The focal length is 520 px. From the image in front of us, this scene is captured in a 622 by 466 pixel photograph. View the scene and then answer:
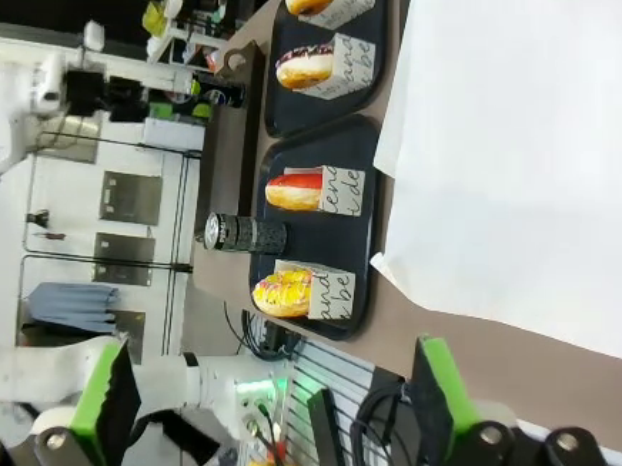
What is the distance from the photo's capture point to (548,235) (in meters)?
0.343

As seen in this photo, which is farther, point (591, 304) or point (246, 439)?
point (246, 439)

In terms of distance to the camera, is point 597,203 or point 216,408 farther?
point 216,408

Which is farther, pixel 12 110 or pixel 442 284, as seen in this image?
pixel 12 110

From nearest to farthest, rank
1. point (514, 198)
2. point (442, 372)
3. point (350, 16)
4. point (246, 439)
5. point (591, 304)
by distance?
point (442, 372) → point (591, 304) → point (514, 198) → point (350, 16) → point (246, 439)

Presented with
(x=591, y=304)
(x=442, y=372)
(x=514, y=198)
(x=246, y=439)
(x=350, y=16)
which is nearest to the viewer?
(x=442, y=372)

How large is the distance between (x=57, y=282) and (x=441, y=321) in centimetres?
404.2

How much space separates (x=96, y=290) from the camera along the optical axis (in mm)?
3933

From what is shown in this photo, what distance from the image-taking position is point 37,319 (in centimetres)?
373.1

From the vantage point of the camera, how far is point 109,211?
3.983 metres

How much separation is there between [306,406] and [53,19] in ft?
13.748

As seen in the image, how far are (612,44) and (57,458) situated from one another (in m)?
0.375

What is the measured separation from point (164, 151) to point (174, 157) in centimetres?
9.8

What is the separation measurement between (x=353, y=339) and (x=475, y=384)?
0.631 ft

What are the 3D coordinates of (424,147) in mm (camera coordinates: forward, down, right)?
(456, -76, 103)

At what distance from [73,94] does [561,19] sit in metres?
0.661

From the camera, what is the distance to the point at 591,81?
315mm

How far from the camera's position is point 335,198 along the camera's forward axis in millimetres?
568

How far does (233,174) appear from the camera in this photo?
3.256 ft

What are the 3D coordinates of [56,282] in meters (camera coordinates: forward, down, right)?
(3.841, 0.427, -2.059)

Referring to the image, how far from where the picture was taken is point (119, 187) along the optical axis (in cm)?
400.7

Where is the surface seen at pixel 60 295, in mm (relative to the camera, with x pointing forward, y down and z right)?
(3813, 528, -2006)

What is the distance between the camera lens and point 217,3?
2.840 meters
